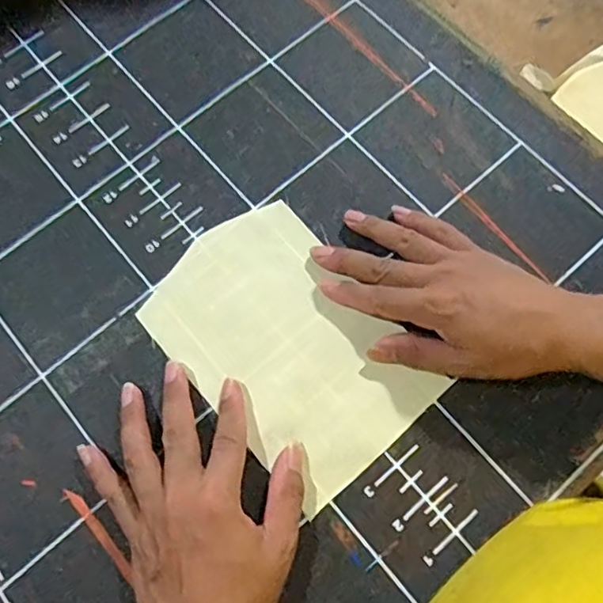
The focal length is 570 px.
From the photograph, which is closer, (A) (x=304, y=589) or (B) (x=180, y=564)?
(B) (x=180, y=564)

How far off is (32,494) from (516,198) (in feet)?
1.372

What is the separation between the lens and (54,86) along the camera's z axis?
1.597 ft

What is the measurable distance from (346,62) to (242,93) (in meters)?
0.093

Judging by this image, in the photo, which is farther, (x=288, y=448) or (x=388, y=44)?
(x=388, y=44)

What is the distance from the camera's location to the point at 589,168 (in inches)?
17.92

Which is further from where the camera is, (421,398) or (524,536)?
(421,398)

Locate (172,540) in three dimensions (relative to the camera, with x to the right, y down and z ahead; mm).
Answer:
(-76, 142, 339)

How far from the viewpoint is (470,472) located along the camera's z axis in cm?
38.9

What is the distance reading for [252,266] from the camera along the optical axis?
433 mm

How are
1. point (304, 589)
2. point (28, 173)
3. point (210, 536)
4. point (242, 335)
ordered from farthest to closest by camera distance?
point (28, 173), point (242, 335), point (304, 589), point (210, 536)

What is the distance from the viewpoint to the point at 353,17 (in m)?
0.502

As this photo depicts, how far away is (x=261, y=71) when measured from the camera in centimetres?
48.6

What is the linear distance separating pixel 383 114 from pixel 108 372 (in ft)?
0.979

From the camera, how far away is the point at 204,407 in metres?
0.401

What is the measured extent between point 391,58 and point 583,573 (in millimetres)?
406

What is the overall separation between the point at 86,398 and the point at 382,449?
8.39 inches

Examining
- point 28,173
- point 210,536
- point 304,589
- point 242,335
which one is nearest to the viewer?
point 210,536

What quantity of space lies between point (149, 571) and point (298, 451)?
0.118 metres

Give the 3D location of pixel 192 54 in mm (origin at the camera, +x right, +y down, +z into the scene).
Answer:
(-95, -215, 496)

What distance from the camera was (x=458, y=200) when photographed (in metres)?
0.448

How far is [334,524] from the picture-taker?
1.253ft

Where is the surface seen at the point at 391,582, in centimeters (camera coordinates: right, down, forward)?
(5.9, 18.3, 37.2)
